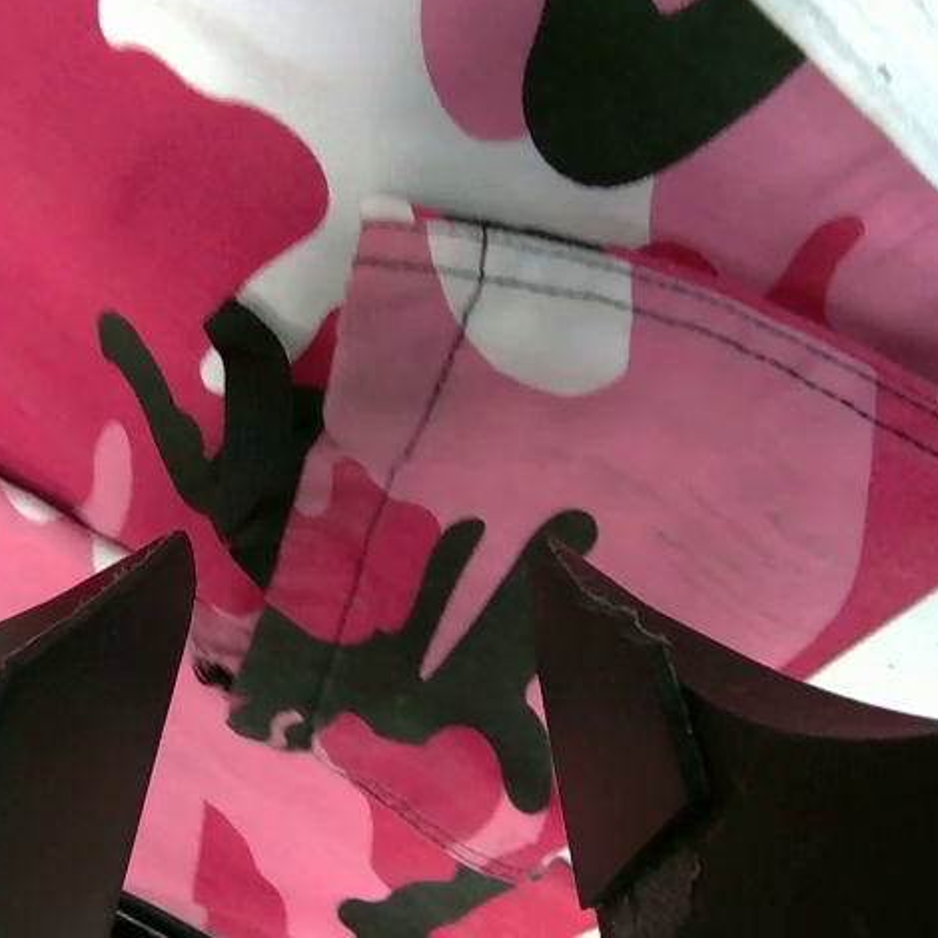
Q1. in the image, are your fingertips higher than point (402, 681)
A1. yes

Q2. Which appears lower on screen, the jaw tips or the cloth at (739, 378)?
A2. the jaw tips

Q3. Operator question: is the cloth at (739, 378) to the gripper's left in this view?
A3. no

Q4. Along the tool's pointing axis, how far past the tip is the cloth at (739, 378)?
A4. 1.4in

